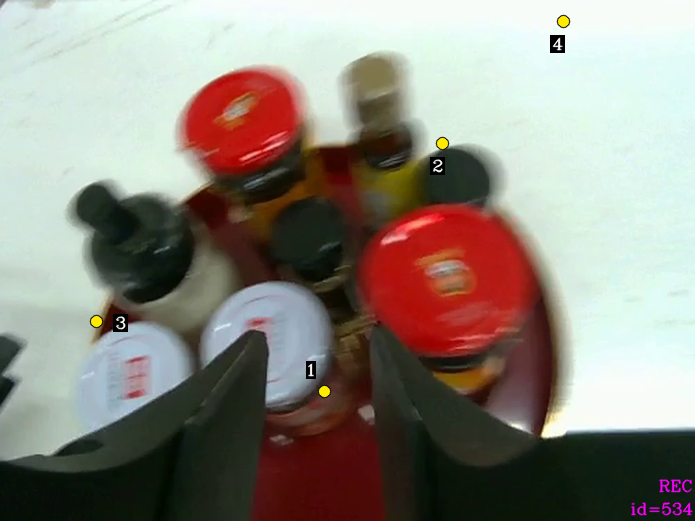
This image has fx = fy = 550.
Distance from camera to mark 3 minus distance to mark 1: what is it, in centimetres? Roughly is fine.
roughly 12 centimeters
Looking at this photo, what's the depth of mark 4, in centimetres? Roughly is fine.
roughly 46 centimeters
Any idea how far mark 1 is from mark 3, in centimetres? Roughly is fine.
roughly 22 centimeters
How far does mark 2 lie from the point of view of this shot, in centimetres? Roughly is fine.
roughly 42 centimeters
